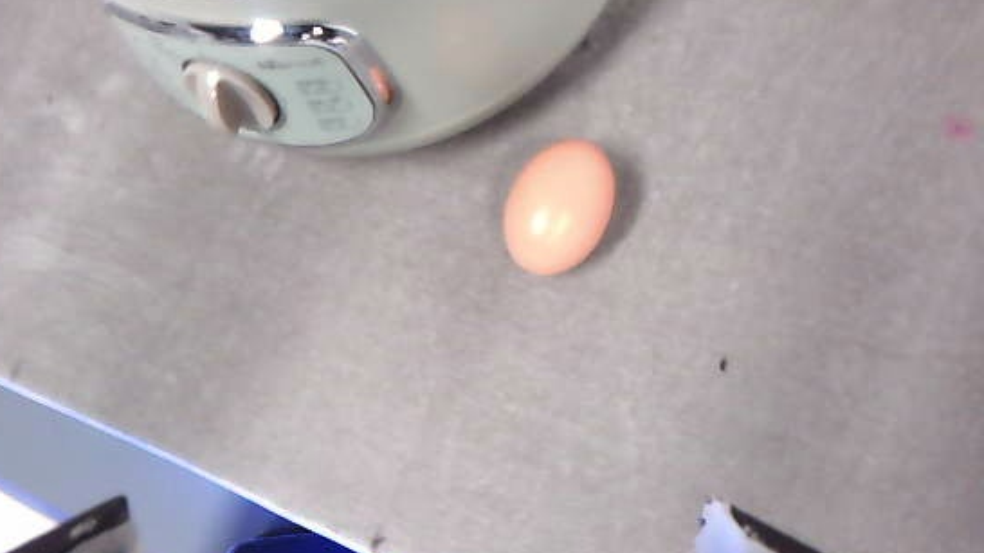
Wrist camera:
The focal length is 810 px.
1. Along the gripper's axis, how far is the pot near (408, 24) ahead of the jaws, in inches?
Close to 7.8 in.
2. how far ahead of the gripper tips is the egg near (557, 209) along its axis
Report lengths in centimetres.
21.4 cm more.
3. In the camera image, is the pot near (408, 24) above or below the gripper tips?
In the camera image, the pot near (408, 24) is above the gripper tips.
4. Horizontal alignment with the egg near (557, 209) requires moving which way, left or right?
Right.
